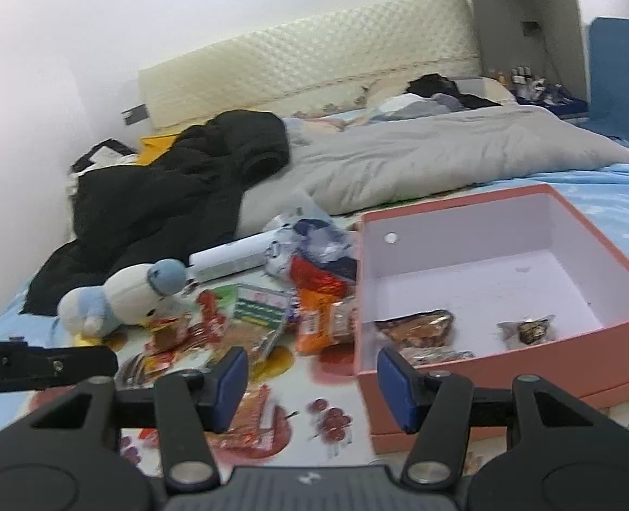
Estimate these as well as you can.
The depth of pixel (232, 104) is 1.97 m.
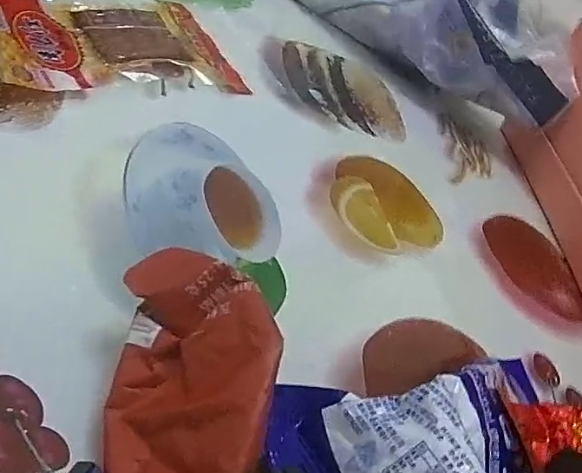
The depth of pixel (536, 358) is 0.30 m.
